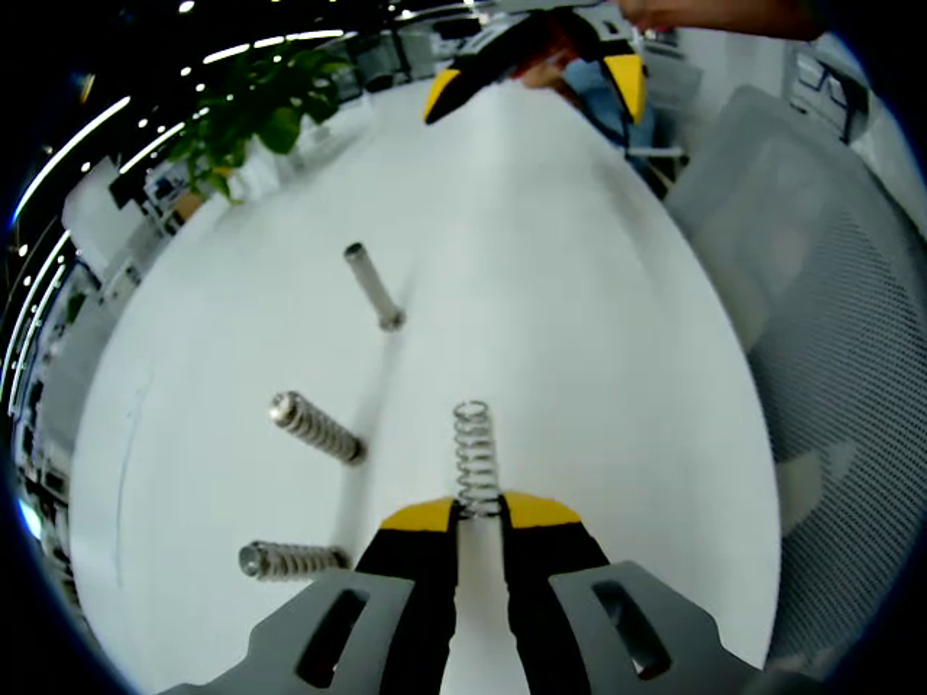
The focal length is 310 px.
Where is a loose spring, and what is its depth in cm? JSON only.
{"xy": [475, 458], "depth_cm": 12.9}
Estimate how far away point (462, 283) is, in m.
0.191
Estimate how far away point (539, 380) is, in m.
0.147
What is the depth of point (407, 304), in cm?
18.8
